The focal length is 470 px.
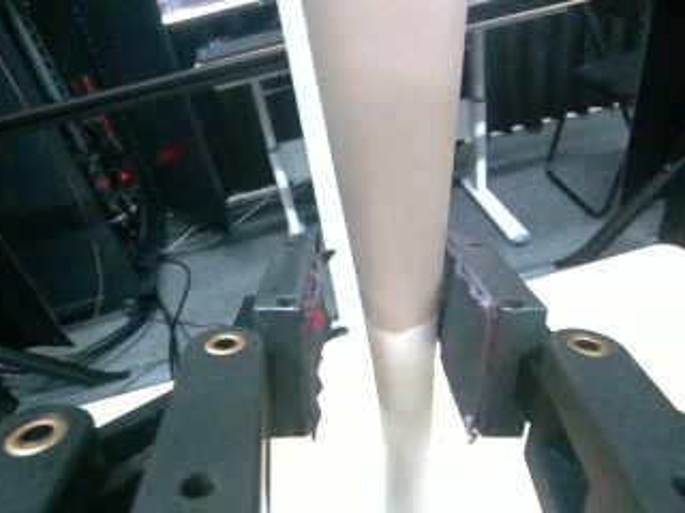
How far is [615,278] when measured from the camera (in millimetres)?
512

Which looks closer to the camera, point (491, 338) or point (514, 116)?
point (491, 338)

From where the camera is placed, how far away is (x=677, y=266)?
511 mm

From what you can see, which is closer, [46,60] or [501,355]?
[501,355]

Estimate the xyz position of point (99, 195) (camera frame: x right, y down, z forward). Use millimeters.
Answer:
(-796, -200, 1507)

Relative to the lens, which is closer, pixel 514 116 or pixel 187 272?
pixel 187 272

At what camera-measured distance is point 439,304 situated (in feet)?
0.318

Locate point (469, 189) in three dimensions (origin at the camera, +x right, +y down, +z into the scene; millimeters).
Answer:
(502, -266, 1842)

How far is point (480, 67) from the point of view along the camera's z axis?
60.93 inches

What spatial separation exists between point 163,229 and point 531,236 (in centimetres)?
142.5

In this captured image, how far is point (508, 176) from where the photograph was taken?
75.45 inches

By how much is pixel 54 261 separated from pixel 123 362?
367mm

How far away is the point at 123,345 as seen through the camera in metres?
1.443

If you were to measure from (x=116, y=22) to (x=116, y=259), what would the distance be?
73.6 cm

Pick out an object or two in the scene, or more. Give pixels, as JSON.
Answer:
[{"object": "thin pole", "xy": [324, 193]}]

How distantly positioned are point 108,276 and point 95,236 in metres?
0.148

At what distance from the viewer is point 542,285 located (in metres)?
0.523

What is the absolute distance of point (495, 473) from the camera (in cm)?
36.3
